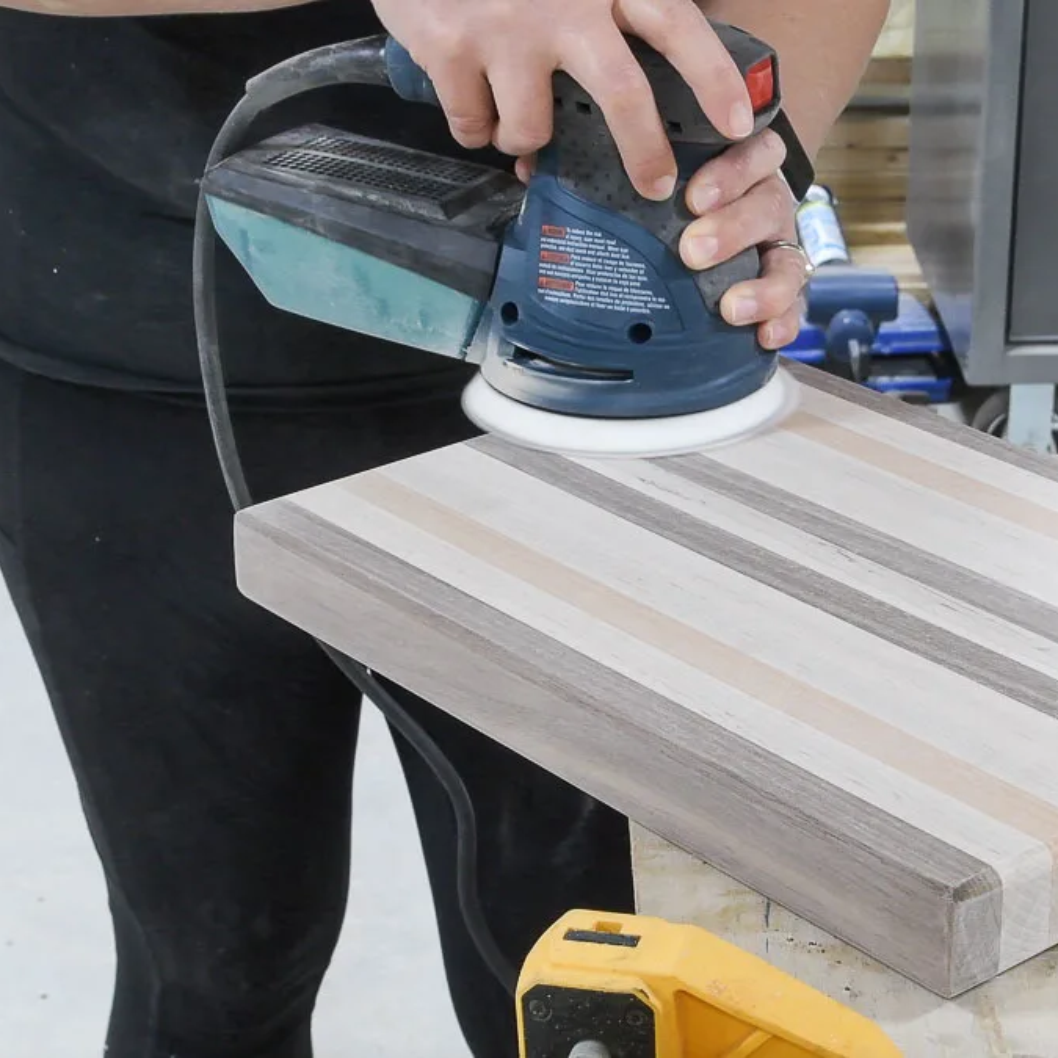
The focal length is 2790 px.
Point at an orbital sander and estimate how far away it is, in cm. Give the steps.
Position in the image: (513, 254)
Opposite edges: (213, 159), (789, 380)
Span in pixels = √((789 − 213)² + (380 − 159)²) = 617 px
Real span ≈ 24.8 cm
Depth = focal length × real span ÷ span in pixels = 2790 × 24.8 ÷ 617 = 112.1 cm
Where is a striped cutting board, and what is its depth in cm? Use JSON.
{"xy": [884, 663], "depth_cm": 97.7}
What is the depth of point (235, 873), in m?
1.232
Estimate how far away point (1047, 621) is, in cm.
100.6
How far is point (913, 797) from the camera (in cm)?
90.9
